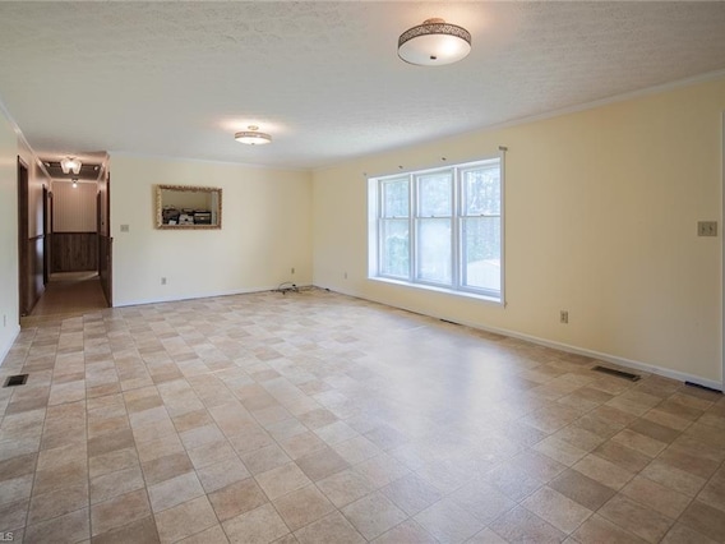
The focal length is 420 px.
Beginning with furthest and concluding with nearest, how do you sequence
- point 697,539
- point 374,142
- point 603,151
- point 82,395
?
point 374,142 > point 603,151 > point 82,395 > point 697,539

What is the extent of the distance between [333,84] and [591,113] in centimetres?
243

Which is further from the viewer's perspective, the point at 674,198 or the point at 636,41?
the point at 674,198

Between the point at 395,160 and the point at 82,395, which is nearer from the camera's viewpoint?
the point at 82,395

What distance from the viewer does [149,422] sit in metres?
2.80

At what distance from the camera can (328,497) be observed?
6.59 ft

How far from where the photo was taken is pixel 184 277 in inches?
283

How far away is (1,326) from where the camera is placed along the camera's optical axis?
3.99 metres

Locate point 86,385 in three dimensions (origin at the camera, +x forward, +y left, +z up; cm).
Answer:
(342, 224, -91)

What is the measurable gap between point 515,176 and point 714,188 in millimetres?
1799

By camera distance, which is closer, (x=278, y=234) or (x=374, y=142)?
(x=374, y=142)

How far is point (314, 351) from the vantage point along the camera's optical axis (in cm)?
429

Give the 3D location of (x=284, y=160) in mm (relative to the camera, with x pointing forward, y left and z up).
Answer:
(7248, 1350, 1925)

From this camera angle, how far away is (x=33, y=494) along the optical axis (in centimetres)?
204

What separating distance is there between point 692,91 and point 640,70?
564mm

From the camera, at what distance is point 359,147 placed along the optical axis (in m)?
6.11

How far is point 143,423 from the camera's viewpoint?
9.12 feet

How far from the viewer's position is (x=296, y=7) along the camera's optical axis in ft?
7.36

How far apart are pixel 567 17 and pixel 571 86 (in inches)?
50.2

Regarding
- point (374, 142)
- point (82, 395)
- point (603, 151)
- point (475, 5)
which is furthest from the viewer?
point (374, 142)

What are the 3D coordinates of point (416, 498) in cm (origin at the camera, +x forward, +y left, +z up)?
(200, -26, -108)

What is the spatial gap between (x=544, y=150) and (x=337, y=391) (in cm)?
321

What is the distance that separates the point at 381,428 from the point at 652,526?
1.45m
